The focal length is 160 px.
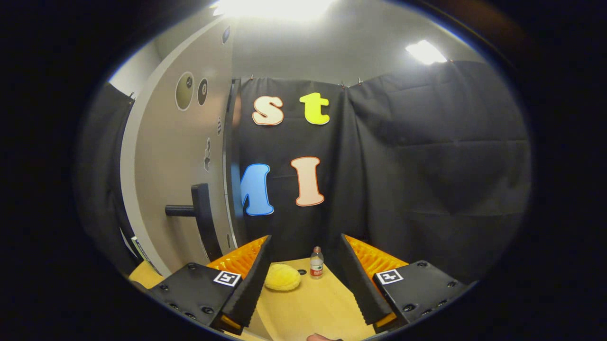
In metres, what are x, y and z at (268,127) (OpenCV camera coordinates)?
(-0.281, -0.404, 1.027)

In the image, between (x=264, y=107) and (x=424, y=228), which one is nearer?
(x=424, y=228)

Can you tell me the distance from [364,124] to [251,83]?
974mm

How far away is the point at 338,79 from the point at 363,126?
66.2cm

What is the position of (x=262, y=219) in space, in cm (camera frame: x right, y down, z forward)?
(-30.8, 33.8, 100.2)

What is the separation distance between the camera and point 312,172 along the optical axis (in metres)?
1.108

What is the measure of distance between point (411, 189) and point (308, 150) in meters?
0.748

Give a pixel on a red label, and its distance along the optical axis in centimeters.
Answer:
(317, 273), 66.0 centimeters

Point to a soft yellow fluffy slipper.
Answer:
[283,277]

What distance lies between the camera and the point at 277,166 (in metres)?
1.043

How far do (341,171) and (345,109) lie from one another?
596mm

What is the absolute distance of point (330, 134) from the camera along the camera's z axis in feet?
3.776

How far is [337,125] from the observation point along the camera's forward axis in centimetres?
116.9

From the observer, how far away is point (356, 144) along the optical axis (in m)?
1.136

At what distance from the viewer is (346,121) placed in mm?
1134

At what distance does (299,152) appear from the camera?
1.092m

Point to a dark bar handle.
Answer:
(201, 219)

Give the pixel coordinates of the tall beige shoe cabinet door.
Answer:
[176,166]

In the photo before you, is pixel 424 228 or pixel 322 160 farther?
pixel 322 160

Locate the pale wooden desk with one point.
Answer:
(312,308)

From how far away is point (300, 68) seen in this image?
3.579 feet
